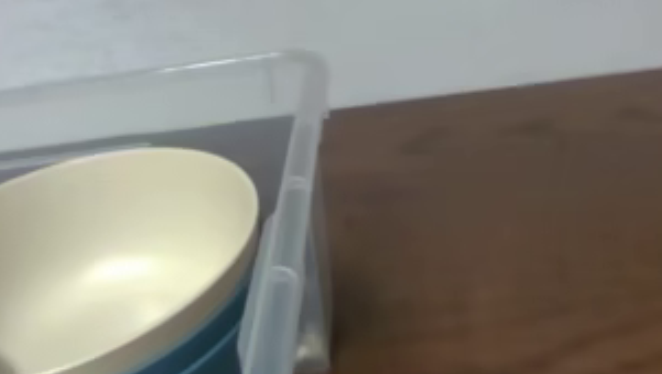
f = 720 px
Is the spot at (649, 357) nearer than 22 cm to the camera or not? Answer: nope
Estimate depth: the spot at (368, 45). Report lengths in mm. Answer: 577 mm
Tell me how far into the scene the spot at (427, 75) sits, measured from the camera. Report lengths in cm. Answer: 58.7 cm
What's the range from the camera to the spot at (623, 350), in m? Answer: 0.318 m
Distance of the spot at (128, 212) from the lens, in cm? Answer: 35.6 cm
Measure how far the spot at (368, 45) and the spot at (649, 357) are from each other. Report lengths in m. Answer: 0.346 m
